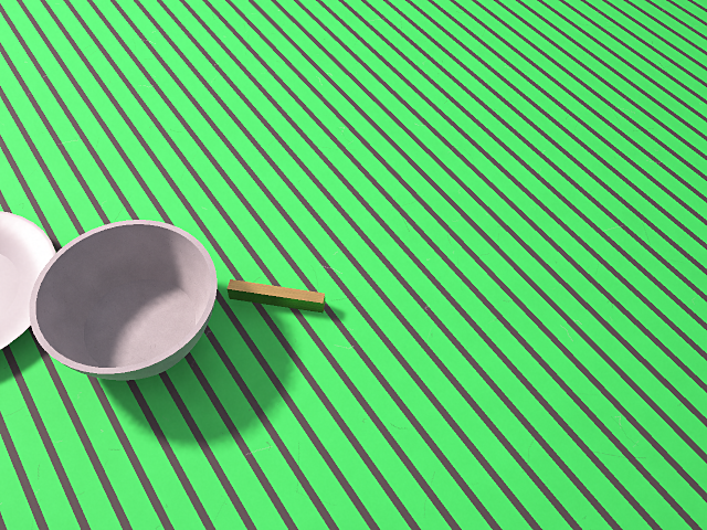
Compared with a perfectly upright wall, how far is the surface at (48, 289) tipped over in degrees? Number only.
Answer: 14
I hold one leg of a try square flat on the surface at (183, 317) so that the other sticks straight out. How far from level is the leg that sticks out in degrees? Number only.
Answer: 90
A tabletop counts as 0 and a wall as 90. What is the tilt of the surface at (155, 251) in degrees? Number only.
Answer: 68
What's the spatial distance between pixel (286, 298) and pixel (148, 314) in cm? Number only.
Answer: 11
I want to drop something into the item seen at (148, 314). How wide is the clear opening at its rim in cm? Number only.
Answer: 12
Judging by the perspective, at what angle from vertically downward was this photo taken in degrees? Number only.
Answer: 35
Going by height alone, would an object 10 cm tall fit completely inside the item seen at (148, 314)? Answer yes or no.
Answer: no
